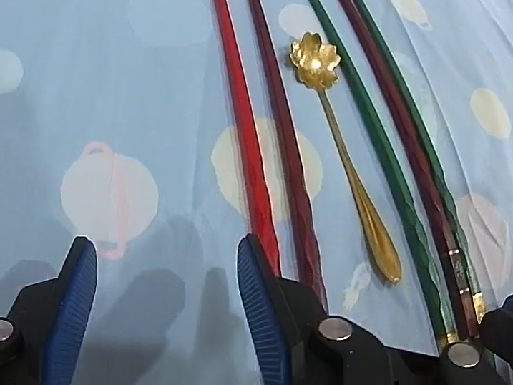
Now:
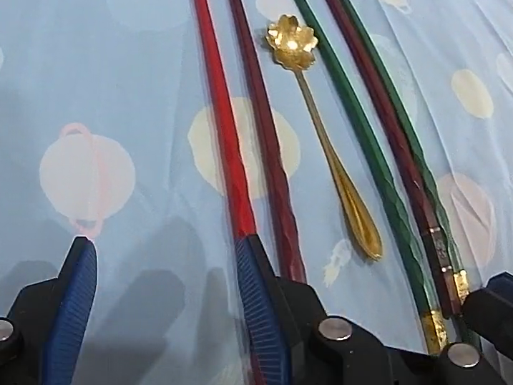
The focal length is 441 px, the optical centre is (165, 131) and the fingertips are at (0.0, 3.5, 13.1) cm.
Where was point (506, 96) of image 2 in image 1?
out of view
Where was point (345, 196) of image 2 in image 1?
[366, 218]
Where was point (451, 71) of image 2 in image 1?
[470, 90]
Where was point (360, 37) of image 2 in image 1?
[382, 55]
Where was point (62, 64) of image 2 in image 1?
[83, 80]
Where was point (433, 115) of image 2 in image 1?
[452, 135]
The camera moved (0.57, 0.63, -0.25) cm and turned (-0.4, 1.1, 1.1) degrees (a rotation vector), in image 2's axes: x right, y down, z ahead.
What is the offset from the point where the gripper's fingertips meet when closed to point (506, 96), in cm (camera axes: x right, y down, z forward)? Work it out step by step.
Same point in image 1: out of view, so can't triangulate
Depth ~ 22.0 cm
Right of the camera ~ 22.0 cm
Down from the camera ~ -2.2 cm
From the fingertips = (right, down, depth) - fingertips = (22.0, -2.2, 22.0) - (0.0, 3.5, 13.1) = (22.0, -5.7, 8.9) cm
Between the fingers? no
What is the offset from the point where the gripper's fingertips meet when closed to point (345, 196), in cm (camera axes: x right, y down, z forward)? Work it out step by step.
Same point in image 1: (366, 218)
Lens distortion: too large to triangulate
Depth ~ 16.6 cm
Right of the camera ~ 7.3 cm
Down from the camera ~ 2.6 cm
From the fingertips = (right, down, depth) - fingertips = (7.3, 2.6, 16.6) - (0.0, 3.5, 13.1) = (7.3, -0.9, 3.5) cm
Between the fingers? no
